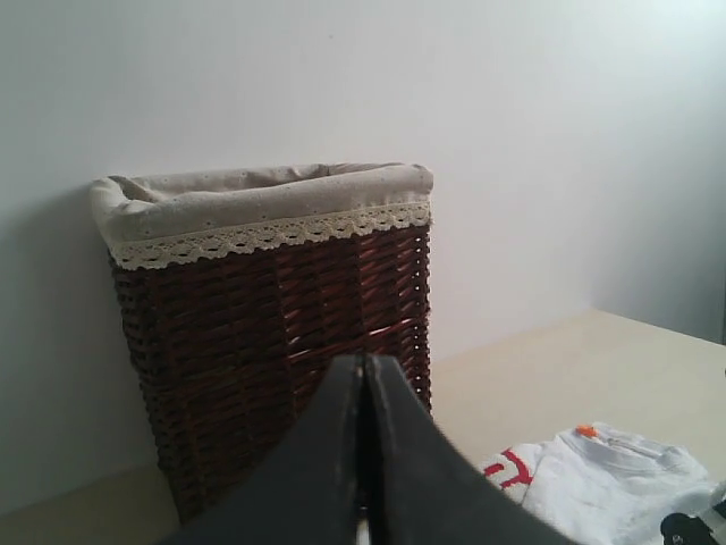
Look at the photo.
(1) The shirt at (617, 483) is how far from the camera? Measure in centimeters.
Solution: 61.5 centimetres
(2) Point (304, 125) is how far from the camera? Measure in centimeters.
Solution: 74.3 centimetres
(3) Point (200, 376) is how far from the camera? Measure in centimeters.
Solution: 48.2 centimetres
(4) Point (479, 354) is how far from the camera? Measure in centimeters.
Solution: 97.1 centimetres
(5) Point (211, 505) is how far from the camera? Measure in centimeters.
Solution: 51.1 centimetres
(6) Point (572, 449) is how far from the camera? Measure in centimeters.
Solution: 67.6 centimetres
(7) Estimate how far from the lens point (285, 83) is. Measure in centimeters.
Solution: 71.8 centimetres
